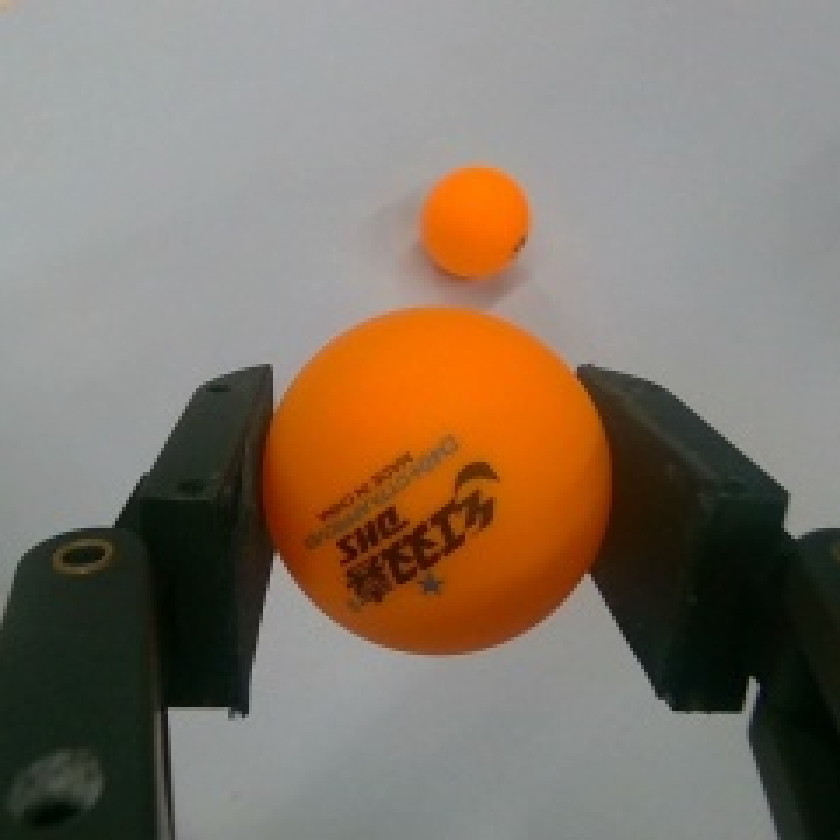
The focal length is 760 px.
[request] Before the grasp: does the orange ball @ [477, 211] fit within a 2 cm grip aperture? Yes or no?
[reply] no
[request] Guess how far the orange ball @ [477, 211] is from the lens. Roughly is fine.
[reply] 27 cm
